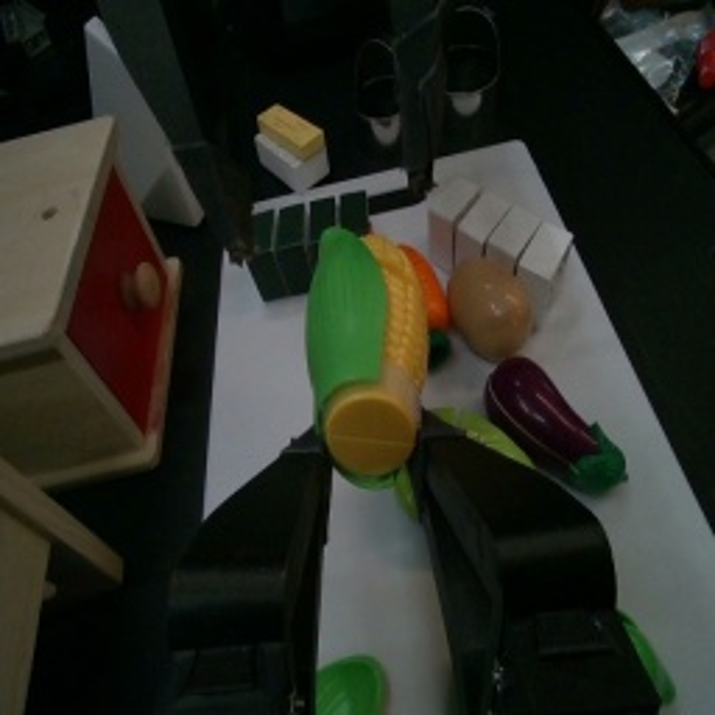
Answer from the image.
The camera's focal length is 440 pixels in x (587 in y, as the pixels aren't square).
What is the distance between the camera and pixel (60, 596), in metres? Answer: About 0.228 m from the camera.
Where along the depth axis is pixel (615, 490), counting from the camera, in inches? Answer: Close to 8.8 in.
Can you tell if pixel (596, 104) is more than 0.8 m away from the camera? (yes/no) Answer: No
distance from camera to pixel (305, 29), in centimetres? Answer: Close to 45.9 cm.
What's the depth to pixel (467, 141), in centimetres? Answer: Pixel (467, 141) sits about 37.0 cm away.
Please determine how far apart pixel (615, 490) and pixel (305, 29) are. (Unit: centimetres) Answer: roughly 43.5 cm
